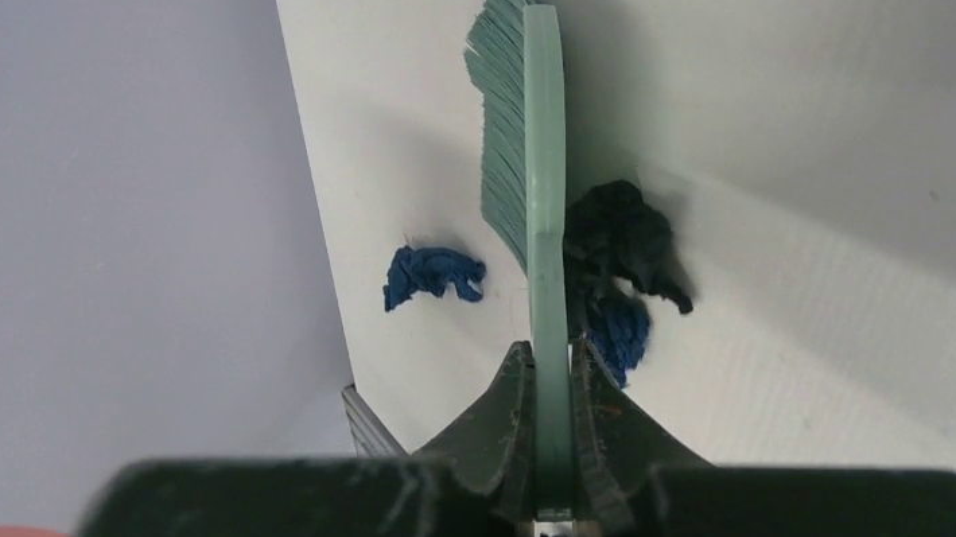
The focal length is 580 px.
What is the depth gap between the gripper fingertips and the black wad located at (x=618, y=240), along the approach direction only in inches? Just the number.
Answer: 2.3
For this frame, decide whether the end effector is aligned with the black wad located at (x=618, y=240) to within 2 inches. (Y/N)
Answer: Y.
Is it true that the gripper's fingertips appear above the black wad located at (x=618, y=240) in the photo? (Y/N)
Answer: N.
